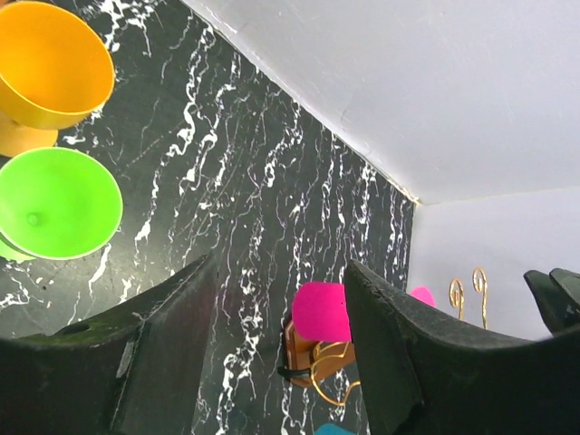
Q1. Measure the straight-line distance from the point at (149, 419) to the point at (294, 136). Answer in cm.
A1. Approx. 64.8 cm.

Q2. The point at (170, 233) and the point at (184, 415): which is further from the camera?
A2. The point at (170, 233).

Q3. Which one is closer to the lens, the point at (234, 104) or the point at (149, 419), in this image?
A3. The point at (149, 419).

